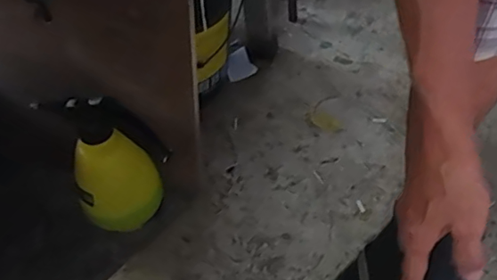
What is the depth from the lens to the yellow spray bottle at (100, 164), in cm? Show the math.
Opposite edges: (73, 97), (140, 228)
Actual size parallel to the image plane: about 23.9 cm
Apparent size = sqrt((140 - 73)^2 + (228 - 97)^2) = 147 px
Focal length: about 530 px
Distance = focal length * actual size / apparent size = 530 * 23.9 / 147 = 86.2 cm
